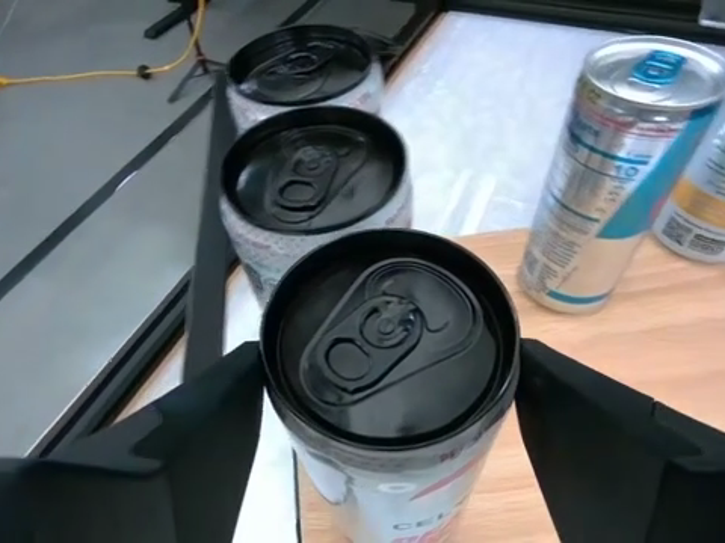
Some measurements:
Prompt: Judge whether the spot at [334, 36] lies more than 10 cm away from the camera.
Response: yes

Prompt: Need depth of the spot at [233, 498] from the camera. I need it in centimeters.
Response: The depth is 8.4 cm.

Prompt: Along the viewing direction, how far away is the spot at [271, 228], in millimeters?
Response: It's 131 mm away.

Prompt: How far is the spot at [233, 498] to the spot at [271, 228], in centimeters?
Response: roughly 6.9 cm

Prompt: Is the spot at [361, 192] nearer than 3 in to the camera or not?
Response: no

